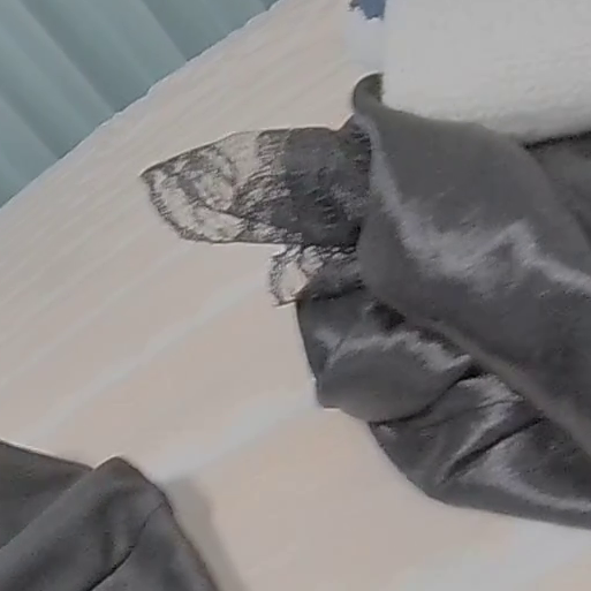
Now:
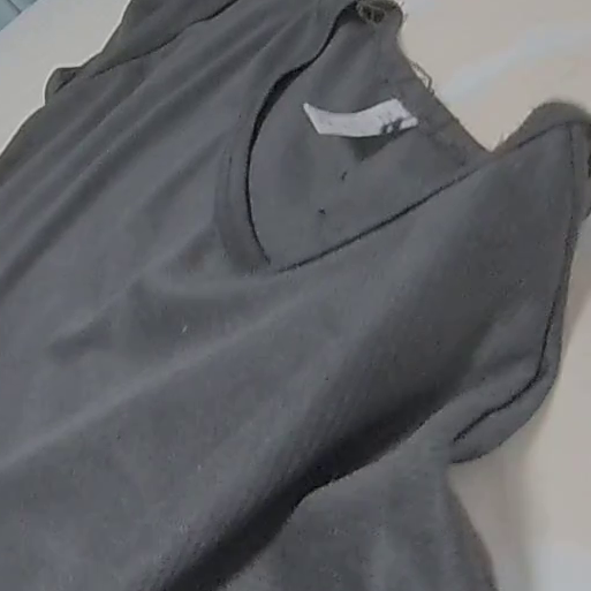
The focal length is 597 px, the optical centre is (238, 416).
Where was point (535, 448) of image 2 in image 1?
out of view
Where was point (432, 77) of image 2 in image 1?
out of view
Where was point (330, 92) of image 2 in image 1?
out of view
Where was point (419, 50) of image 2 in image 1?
out of view
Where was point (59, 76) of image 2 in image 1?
out of view
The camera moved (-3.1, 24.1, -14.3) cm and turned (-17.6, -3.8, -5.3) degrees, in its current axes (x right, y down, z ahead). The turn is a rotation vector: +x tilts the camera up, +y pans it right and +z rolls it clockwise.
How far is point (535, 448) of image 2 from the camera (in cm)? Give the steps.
Same point in image 1: out of view, so can't triangulate
Depth by eye ≈ 10.2 cm
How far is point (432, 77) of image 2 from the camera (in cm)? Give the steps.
Same point in image 1: out of view, so can't triangulate
Depth by eye ≈ 17.8 cm
